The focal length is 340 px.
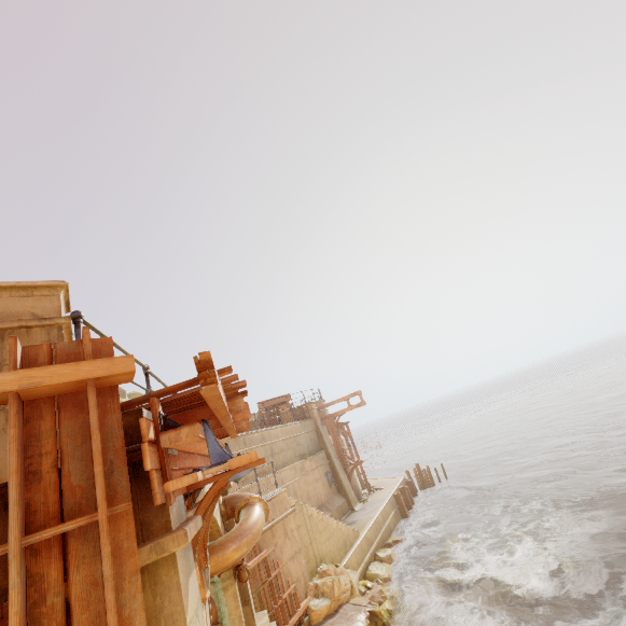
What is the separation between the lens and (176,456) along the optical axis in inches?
133

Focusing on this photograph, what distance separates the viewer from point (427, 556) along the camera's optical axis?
17893 mm

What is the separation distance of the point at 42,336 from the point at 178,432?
1.34 metres

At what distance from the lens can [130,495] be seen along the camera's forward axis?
2.52 meters

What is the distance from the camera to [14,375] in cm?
228

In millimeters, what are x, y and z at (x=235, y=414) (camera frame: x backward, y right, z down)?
(-4867, -1078, 1407)

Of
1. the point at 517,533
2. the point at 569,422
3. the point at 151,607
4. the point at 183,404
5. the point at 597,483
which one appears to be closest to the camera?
the point at 151,607

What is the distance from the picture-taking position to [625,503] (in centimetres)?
1573

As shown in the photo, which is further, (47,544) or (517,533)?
(517,533)

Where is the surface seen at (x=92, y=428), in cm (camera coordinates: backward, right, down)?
(-239, -150, 78)

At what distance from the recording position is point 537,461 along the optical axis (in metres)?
27.1

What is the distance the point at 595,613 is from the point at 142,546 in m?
13.5

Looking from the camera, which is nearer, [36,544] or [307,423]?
[36,544]

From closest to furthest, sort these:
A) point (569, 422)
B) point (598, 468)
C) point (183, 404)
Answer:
point (183, 404)
point (598, 468)
point (569, 422)

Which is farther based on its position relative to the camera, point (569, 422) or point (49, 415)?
point (569, 422)

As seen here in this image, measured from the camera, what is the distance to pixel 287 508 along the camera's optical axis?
12.2 metres

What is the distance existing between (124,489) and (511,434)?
48.8m

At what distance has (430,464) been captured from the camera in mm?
41768

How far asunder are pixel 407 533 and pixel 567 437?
1944 centimetres

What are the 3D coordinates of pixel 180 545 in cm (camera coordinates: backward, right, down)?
(-253, -94, 166)

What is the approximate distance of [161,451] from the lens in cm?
271

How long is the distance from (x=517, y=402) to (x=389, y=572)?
75.5 m

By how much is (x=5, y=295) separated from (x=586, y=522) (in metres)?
21.0
